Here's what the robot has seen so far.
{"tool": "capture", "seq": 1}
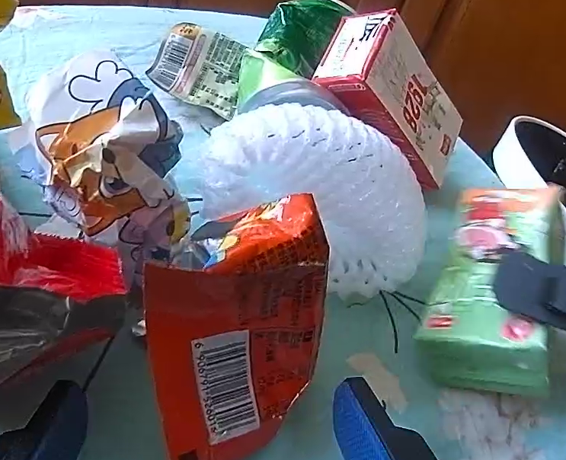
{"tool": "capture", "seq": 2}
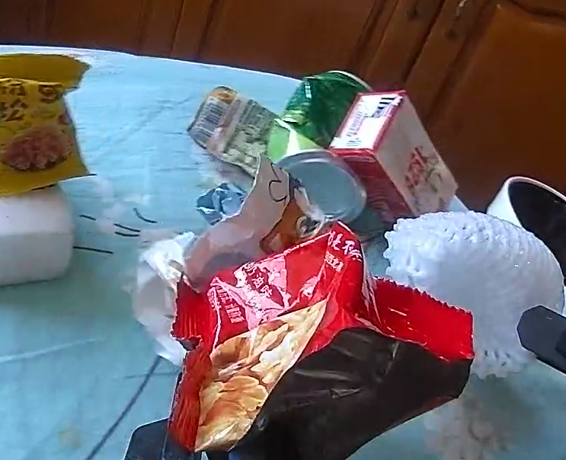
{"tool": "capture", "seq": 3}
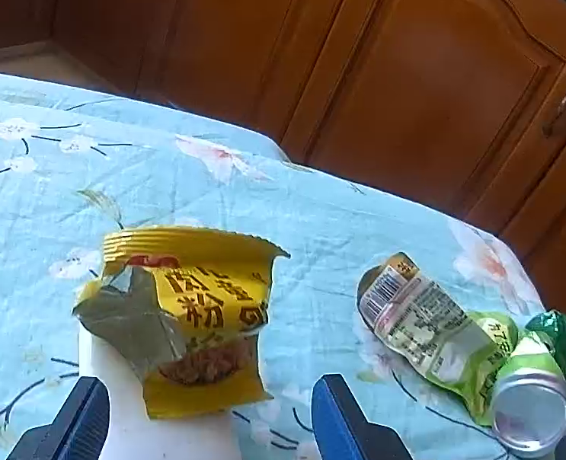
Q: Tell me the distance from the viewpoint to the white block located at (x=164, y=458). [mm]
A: about 128 mm
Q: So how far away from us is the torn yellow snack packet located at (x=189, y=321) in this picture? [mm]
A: about 116 mm
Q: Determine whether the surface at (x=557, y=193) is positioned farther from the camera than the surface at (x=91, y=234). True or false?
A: true
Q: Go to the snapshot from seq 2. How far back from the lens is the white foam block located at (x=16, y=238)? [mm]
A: about 156 mm
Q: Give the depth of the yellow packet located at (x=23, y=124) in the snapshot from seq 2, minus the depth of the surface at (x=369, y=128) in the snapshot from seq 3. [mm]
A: -693 mm
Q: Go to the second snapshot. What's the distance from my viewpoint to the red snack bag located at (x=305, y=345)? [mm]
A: about 91 mm
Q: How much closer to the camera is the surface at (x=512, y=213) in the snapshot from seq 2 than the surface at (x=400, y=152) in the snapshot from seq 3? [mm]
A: 494 mm
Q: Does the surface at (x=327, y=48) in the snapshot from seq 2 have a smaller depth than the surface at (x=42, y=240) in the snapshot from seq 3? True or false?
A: false
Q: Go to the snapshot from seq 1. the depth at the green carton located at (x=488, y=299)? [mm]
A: about 149 mm
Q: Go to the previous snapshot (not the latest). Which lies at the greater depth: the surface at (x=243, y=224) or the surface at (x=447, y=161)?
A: the surface at (x=447, y=161)
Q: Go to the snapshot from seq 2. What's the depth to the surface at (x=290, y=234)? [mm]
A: about 148 mm
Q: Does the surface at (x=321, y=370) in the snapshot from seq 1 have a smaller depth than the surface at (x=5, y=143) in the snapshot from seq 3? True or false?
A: true
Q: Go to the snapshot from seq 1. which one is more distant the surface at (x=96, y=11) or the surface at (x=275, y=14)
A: the surface at (x=96, y=11)
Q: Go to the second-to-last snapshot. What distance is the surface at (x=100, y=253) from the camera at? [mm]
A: about 200 mm
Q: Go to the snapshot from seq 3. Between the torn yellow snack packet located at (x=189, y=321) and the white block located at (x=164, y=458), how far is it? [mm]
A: about 49 mm
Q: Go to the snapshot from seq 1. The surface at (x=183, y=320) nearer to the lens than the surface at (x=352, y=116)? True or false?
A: true
